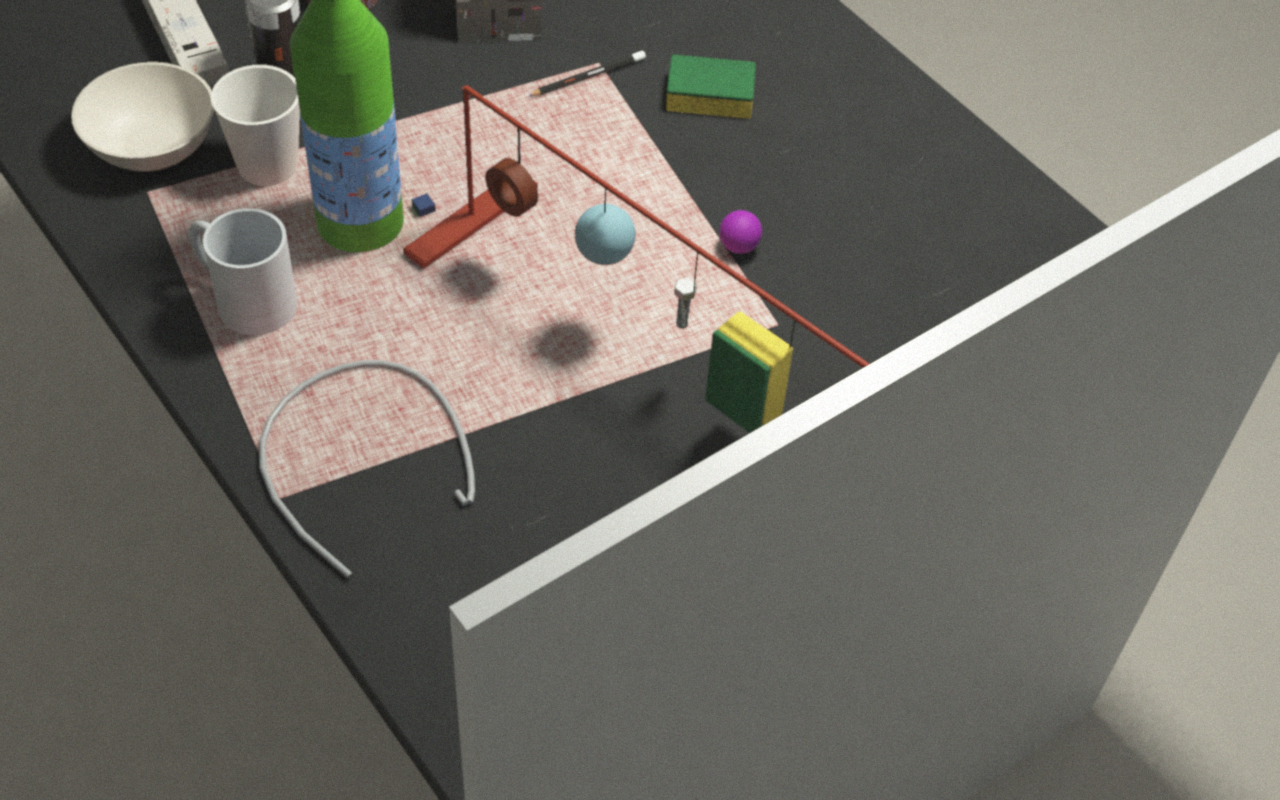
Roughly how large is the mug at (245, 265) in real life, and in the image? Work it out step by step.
True span ≈ 11.9 cm
Edge pixels: (230, 211), (265, 333)
Apparent span = √((265 − 230)² + (333 − 211)²) = 127 px
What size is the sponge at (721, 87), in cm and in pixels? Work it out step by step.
True span ≈ 9.2 cm
Edge pixels: (668, 82), (753, 90)
Apparent span = √((753 − 668)² + (90 − 82)²) = 85 px
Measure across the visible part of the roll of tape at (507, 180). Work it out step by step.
True span ≈ 5.2 cm
Edge pixels: (496, 163), (527, 210)
Apparent span = √((527 − 496)² + (210 − 163)²) = 56 px
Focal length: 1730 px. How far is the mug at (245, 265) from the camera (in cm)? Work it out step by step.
Distance from the camera = focal length × true span / apparent span = 1730 × 11.9 / 127 = 162.1 cm
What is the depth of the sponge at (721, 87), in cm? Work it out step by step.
Distance from the camera = focal length × true span / apparent span = 1730 × 9.2 / 85 = 187.2 cm
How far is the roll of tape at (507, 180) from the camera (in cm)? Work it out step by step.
Distance from the camera = focal length × true span / apparent span = 1730 × 5.2 / 56 = 160.6 cm
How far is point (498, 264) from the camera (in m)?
1.721
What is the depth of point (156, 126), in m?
1.816
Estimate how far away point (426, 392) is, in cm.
161.7
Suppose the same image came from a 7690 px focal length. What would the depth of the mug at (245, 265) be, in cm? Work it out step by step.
Distance from the camera = focal length × true span / apparent span = 7690 × 11.9 / 127 = 720.6 cm
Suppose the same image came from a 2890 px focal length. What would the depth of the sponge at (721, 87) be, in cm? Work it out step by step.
Distance from the camera = focal length × true span / apparent span = 2890 × 9.2 / 85 = 312.8 cm
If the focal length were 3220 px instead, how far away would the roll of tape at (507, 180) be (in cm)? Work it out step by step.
Distance from the camera = focal length × true span / apparent span = 3220 × 5.2 / 56 = 299.0 cm
